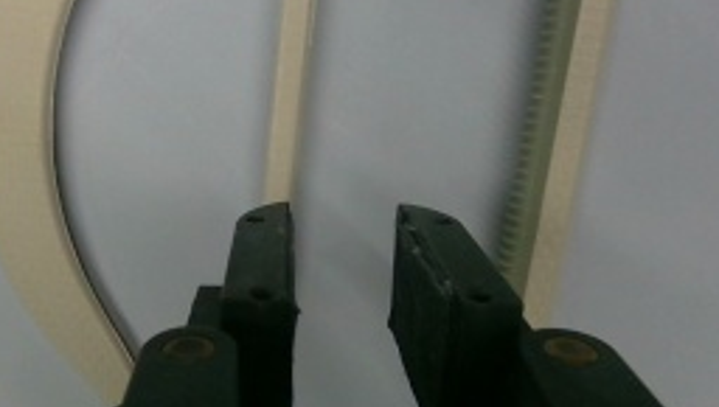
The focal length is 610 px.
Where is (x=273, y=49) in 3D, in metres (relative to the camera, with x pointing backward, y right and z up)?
(-0.126, -0.018, 0.032)

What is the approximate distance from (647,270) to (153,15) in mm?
119

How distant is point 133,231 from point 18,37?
0.157 ft

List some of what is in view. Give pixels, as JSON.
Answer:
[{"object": "cream hanger", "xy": [12, 91]}]

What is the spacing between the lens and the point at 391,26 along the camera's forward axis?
0.126 metres

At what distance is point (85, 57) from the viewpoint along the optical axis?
0.125 metres

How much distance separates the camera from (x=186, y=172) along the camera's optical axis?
13.0 centimetres

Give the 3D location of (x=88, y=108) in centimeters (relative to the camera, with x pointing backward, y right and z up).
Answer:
(-12.7, -5.9, 2.1)

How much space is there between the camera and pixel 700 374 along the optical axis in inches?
5.66

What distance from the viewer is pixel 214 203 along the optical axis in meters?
0.132

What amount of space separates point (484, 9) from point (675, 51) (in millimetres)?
39

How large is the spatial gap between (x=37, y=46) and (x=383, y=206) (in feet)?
0.267

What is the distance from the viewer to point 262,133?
0.425ft

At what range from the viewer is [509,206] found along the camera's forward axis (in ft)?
0.441

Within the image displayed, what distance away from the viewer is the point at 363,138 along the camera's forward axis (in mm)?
130
